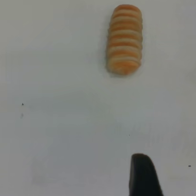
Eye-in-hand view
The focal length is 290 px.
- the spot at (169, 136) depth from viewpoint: 51 cm
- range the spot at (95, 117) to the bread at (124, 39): 15 cm
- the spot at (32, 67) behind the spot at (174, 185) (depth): 7 cm
